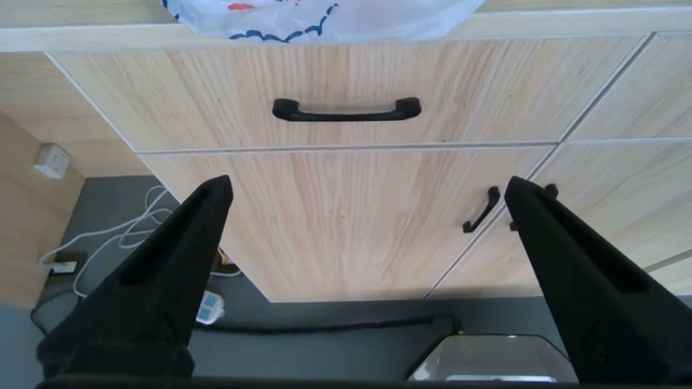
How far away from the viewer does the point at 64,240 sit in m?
1.103

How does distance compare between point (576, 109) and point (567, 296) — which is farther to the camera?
point (576, 109)

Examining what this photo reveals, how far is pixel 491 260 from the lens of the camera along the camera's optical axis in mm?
717

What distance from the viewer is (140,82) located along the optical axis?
11.56 inches

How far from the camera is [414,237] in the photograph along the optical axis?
0.596 meters

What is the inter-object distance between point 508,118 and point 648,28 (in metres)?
0.111

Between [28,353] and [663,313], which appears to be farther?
[28,353]

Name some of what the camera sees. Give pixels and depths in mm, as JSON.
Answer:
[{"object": "black handle", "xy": [346, 117], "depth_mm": 312}, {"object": "shopping bag", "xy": [314, 16], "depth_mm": 204}]

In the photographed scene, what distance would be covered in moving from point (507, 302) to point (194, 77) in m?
1.019

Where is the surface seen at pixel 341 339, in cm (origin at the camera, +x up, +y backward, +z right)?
(-38.8, -98.8, -1.5)

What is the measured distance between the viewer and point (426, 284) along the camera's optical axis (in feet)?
2.845

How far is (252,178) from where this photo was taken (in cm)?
42.5

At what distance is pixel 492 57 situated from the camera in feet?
0.902

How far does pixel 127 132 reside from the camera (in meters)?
0.349

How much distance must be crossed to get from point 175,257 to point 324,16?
0.550ft

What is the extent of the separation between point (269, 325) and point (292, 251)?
1.512 feet

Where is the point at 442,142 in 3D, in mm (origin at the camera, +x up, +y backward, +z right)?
(58, -368, 98)

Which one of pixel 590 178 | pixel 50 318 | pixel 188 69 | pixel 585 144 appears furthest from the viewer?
pixel 50 318
